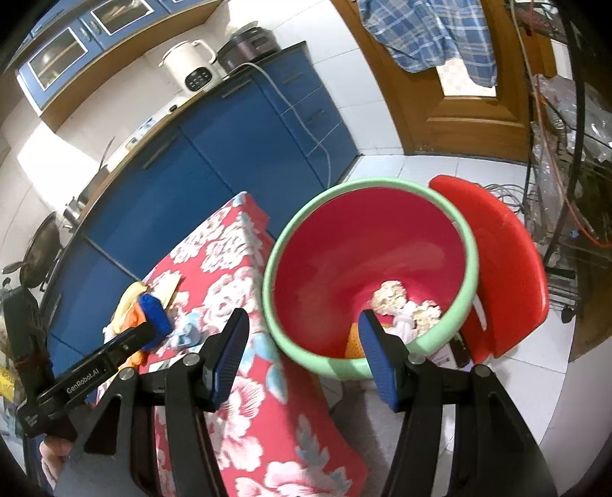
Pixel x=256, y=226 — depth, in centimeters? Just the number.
43.1
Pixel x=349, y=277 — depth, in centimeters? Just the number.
42.4
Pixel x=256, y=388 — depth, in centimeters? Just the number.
18.2
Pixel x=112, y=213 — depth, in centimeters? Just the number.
54.2
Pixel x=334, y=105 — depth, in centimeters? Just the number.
109.7
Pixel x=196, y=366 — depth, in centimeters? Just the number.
7.1
